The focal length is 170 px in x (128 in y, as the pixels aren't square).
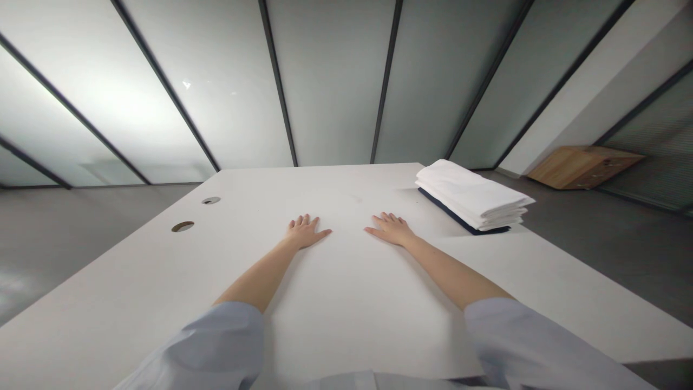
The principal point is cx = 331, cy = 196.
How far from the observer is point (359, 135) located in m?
1.944

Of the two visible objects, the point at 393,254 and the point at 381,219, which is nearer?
the point at 393,254

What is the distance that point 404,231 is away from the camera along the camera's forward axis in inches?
18.31

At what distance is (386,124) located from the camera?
1.921 metres

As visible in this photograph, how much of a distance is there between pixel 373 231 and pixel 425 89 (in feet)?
6.852

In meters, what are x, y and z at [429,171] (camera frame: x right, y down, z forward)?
(0.371, -0.124, 0.639)

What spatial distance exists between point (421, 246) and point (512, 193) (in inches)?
11.44

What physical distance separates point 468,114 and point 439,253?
7.952 ft

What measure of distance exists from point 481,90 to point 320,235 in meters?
2.469

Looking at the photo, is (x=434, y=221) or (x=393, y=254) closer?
(x=393, y=254)

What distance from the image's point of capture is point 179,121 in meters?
1.780

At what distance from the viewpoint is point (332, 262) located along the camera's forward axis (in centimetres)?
40.4

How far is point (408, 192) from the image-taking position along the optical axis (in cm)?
70.2

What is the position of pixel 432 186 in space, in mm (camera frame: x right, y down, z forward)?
(359, -44, 600)

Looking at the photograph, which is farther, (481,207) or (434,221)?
(434,221)

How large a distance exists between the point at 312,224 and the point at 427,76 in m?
2.166

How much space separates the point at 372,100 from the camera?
166.3 cm

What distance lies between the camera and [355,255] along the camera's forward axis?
42.2cm

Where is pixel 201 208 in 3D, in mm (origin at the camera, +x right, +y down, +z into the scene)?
(-508, 67, 655)

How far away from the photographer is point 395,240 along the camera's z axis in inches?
17.69

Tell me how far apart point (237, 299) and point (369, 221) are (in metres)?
0.404
